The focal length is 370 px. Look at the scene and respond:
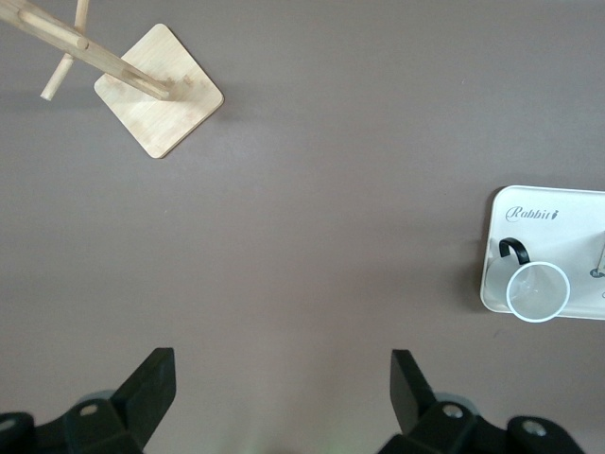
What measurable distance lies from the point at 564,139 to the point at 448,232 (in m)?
0.242

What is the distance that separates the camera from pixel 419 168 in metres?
0.617

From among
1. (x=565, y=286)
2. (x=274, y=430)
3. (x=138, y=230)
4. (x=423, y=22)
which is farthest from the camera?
(x=274, y=430)

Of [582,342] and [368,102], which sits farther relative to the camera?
[582,342]

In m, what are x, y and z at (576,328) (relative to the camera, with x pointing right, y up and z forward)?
(0.483, -0.174, 0.648)

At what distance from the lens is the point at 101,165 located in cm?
63.1

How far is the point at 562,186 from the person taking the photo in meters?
0.615

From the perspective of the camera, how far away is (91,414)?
103 millimetres

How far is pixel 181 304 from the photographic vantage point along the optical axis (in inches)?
26.00

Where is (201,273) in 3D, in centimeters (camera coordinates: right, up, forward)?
(-18.5, -7.6, 65.2)

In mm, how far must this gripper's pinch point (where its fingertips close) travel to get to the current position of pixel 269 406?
586

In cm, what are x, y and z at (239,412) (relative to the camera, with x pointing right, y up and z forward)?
(-12.4, -34.3, 68.7)

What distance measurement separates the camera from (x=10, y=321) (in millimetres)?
674

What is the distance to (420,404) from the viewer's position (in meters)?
0.113

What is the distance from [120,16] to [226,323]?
54.8 cm

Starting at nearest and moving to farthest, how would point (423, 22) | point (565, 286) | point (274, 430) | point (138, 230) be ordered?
point (565, 286), point (423, 22), point (138, 230), point (274, 430)

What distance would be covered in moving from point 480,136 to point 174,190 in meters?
0.527

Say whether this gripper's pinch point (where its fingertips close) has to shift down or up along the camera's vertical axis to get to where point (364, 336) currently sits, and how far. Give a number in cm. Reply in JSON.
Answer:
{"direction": "down", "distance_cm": 12.7}

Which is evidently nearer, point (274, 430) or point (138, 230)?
point (138, 230)

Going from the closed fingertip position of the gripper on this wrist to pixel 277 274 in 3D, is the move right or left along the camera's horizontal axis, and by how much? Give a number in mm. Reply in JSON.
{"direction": "left", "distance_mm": 39}

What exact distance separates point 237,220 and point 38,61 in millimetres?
427

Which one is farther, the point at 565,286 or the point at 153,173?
the point at 153,173

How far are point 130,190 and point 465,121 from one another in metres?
0.581

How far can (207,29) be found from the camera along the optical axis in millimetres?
596

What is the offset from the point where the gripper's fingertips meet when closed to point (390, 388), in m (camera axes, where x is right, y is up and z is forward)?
(0.045, -0.001, -0.017)

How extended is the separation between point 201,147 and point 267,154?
11.2cm

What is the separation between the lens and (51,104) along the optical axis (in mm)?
620
